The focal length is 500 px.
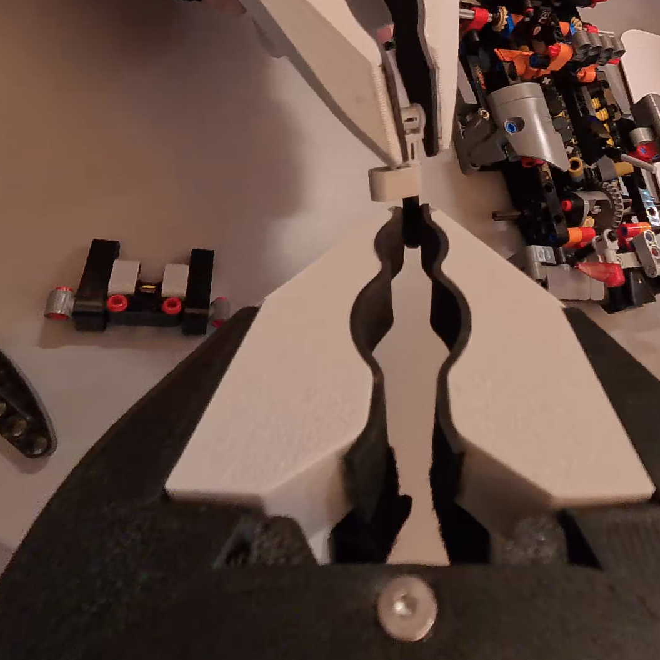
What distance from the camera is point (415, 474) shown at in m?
0.207

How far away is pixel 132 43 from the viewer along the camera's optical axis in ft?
0.703

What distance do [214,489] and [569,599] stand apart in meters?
0.043

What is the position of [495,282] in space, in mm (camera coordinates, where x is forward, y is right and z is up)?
(97, 34, 10)

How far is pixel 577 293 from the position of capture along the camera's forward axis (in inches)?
8.27

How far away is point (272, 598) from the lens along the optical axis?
5.6 centimetres

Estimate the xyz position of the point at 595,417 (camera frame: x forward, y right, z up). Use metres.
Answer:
(0.071, 0.039, -0.013)

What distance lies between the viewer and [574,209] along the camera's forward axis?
0.230m

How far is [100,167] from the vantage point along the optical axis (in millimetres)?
202

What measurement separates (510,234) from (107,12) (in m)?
0.207

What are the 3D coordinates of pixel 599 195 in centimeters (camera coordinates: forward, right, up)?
(23.4, 14.0, 7.0)

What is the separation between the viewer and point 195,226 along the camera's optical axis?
0.206m

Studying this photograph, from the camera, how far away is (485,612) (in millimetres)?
52

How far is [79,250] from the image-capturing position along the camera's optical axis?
194mm
